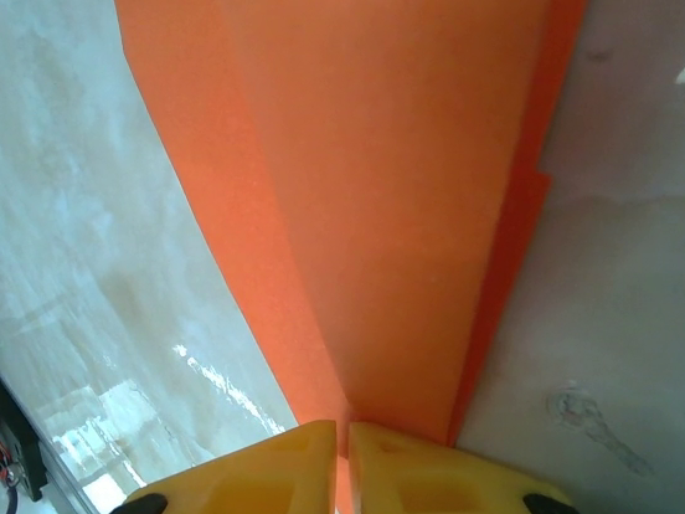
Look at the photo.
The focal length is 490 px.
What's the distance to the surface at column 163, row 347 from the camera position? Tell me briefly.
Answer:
From the viewpoint of this photo, the surface at column 163, row 347 is 13.9 centimetres away.
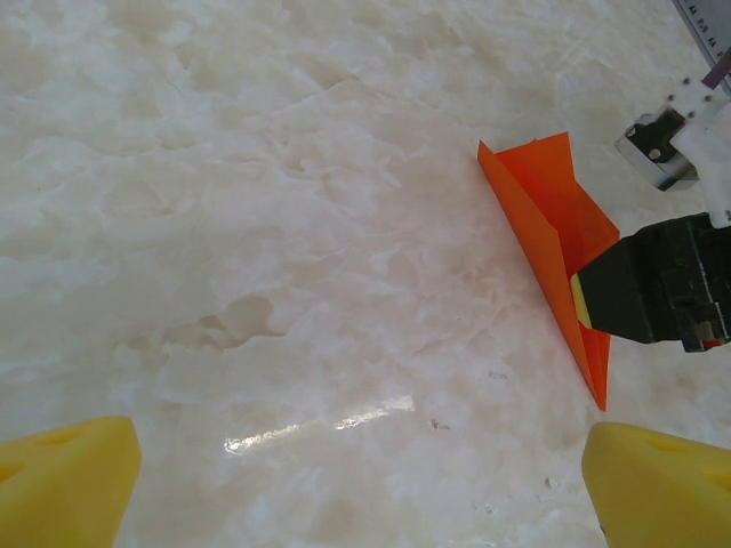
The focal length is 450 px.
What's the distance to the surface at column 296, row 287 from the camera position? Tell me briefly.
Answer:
From the viewpoint of this photo, the surface at column 296, row 287 is 26.3 centimetres away.
